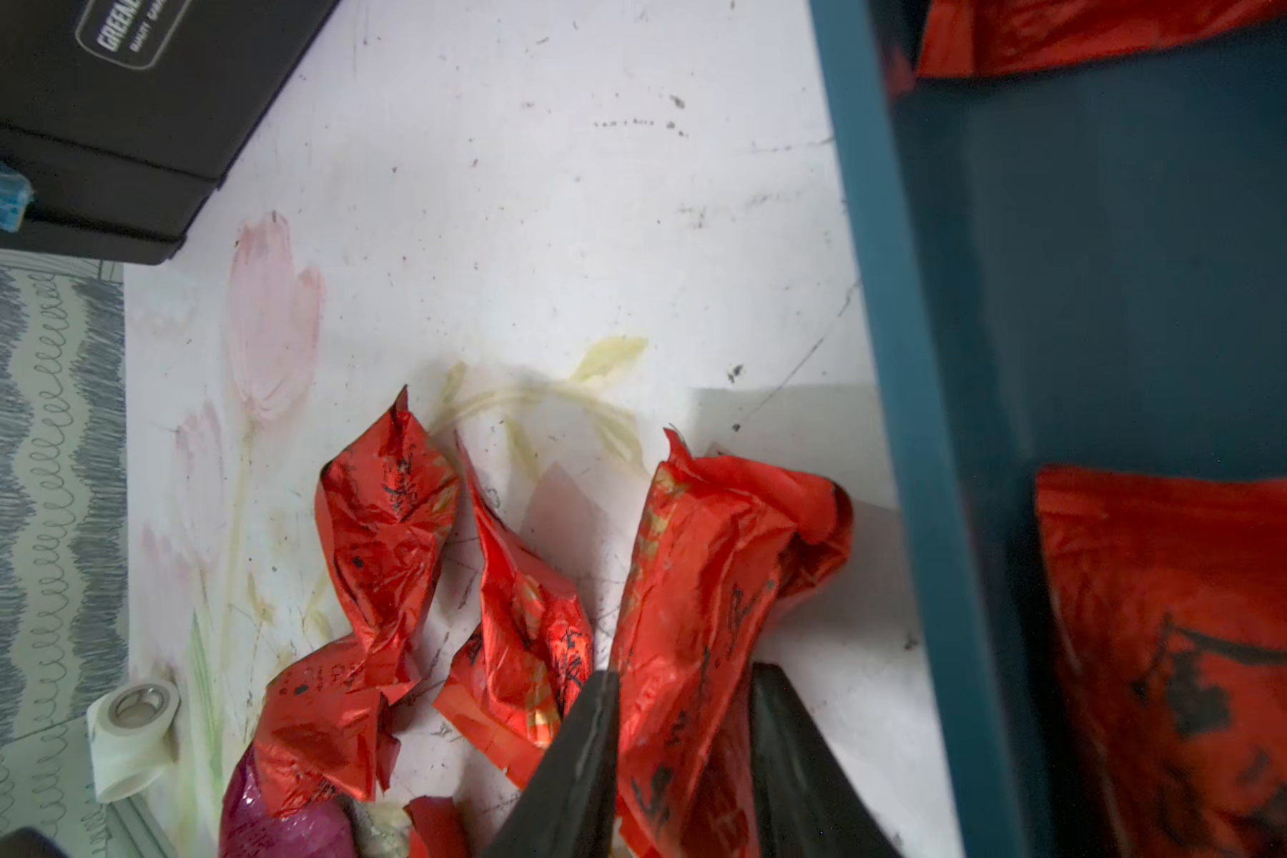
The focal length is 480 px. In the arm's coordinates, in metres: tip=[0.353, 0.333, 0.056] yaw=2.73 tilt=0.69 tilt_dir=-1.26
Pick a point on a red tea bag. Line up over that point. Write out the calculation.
Red tea bag: at (713, 580)
Where the gripper would land: (682, 696)
Gap right in the image ≈ 0.005 m
Gap up in the image ≈ 0.022 m
Image right, in the arm's axes = (cos(yaw), sin(yaw)) = (cos(2.73), sin(2.73)) = (-0.916, 0.400)
Image up, in the arm's axes = (-sin(yaw), cos(yaw)) = (-0.400, -0.916)
Move = gap right * image right + gap up * image up = 0.005 * (-0.916, 0.400) + 0.022 * (-0.400, -0.916) = (-0.013, -0.018) m
Goal = tip + move = (0.353, 0.333) + (-0.013, -0.018) = (0.340, 0.315) m
Length of the move = sqrt((-0.013)^2 + (-0.018)^2) = 0.022 m
Lined up already (within 0.02 m)? 0.022 >= 0.02, so no
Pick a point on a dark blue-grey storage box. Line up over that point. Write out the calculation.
Dark blue-grey storage box: at (1114, 259)
Where the gripper would land: (682, 696)
Gap right in the image ≈ 0.074 m
Gap up in the image ≈ 0.079 m
Image right, in the arm's axes = (cos(yaw), sin(yaw)) = (cos(2.73), sin(2.73)) = (-0.916, 0.400)
Image up, in the arm's axes = (-sin(yaw), cos(yaw)) = (-0.400, -0.916)
Move = gap right * image right + gap up * image up = 0.074 * (-0.916, 0.400) + 0.079 * (-0.400, -0.916) = (-0.099, -0.043) m
Goal = tip + move = (0.353, 0.333) + (-0.099, -0.043) = (0.254, 0.290) m
Length of the move = sqrt((-0.099)^2 + (-0.043)^2) = 0.108 m
Lined up already (within 0.02 m)? 0.108 >= 0.02, so no
